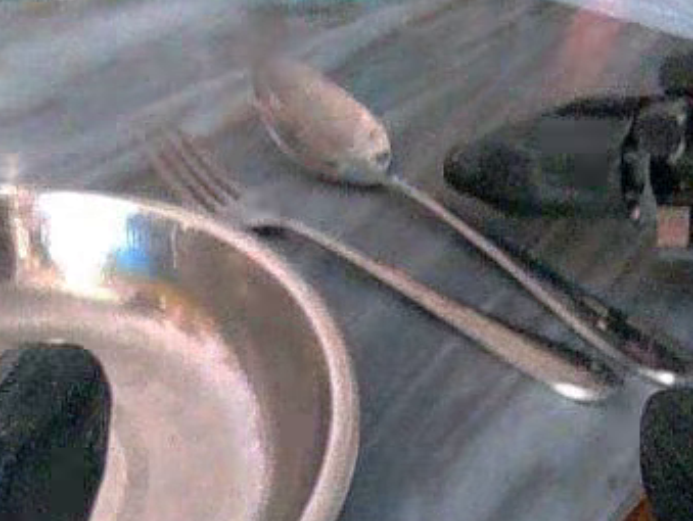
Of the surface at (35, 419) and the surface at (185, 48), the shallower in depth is the surface at (35, 419).
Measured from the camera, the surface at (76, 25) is four hundred thirty millimetres away.
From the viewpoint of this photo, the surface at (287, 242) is two hundred seventy-one millimetres away.
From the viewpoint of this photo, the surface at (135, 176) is three hundred three millimetres away.
